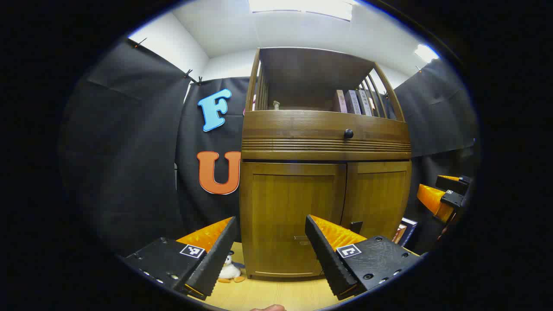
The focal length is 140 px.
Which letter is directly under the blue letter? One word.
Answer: U
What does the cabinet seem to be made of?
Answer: Brown wood
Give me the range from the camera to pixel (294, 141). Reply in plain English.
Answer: The range from the camera to pixel (294, 141) is 314mm.
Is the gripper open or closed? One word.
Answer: Open
